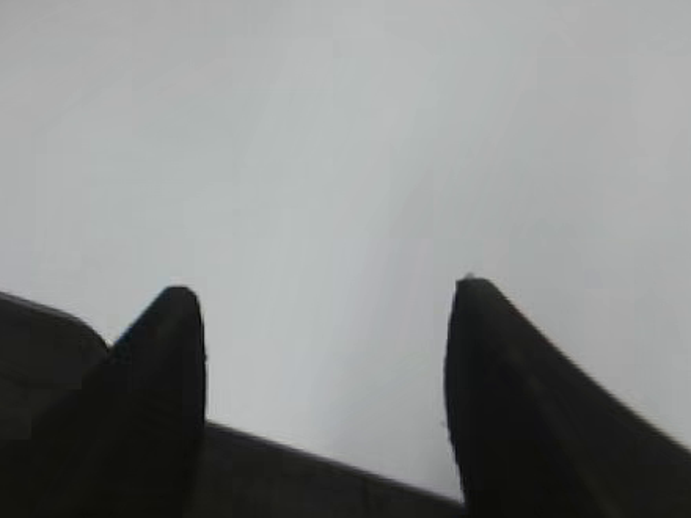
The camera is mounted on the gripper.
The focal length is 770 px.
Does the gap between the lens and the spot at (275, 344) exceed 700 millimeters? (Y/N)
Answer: N
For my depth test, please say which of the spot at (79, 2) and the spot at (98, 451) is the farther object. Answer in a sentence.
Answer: The spot at (79, 2), it's more distant.
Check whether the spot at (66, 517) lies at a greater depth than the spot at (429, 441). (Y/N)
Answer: N
